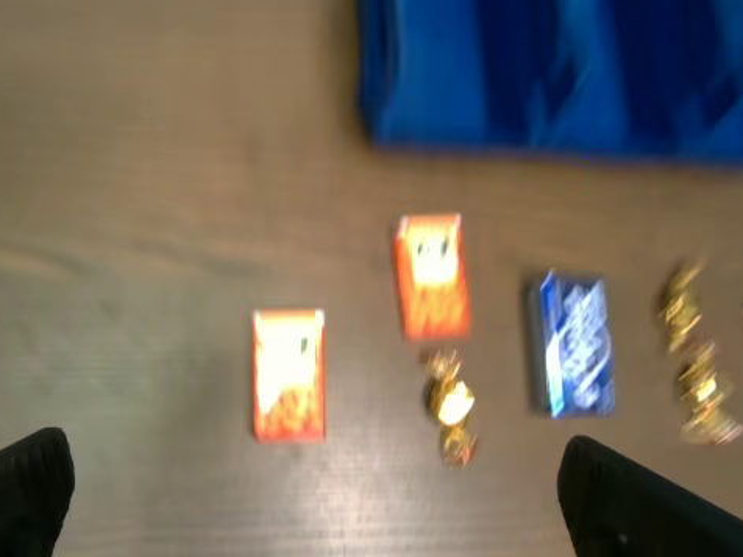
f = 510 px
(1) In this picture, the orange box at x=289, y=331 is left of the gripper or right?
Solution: left
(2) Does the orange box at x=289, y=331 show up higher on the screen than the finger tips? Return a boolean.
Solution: true
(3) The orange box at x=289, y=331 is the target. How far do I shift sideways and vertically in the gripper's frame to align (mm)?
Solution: left 19 millimetres, then down 78 millimetres
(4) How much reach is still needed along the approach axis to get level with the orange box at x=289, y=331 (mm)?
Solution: 167 millimetres
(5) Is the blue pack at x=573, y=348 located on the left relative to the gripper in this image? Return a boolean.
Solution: false
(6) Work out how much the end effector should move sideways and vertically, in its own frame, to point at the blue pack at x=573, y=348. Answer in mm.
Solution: right 141 millimetres, then down 89 millimetres
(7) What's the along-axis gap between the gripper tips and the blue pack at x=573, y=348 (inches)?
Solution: 6.9 inches
